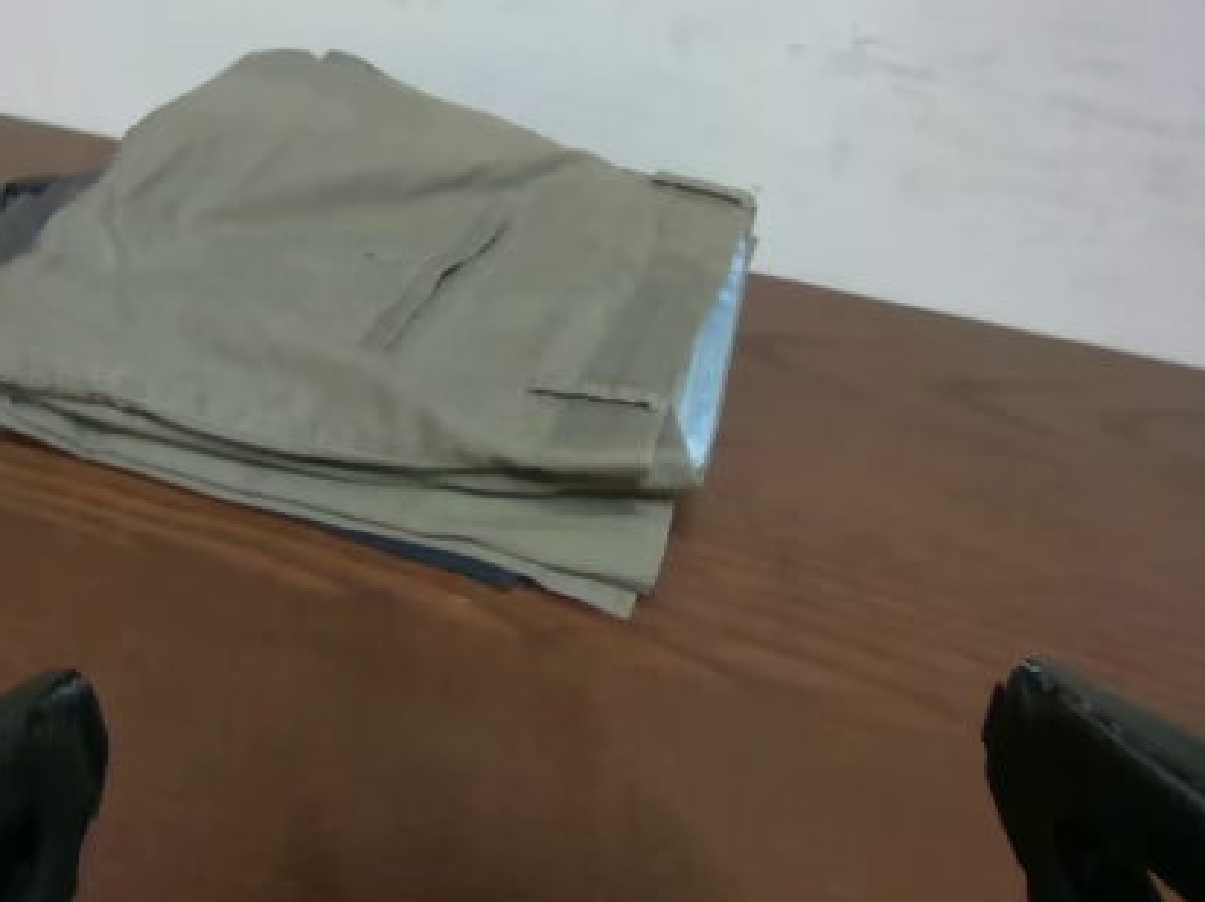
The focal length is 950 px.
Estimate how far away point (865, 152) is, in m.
0.558
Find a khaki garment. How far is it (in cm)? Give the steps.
Location: (371, 295)
Edges: (59, 209), (719, 411)
Size in pixels = √((719 − 59)² + (411 − 209)²) = 690 px
Physical size ≈ 27.9 cm
Depth = focal length × physical size ÷ size in pixels = 950 × 27.9 ÷ 690 = 38.4 cm
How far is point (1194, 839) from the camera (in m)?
0.067
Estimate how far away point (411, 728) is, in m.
0.282
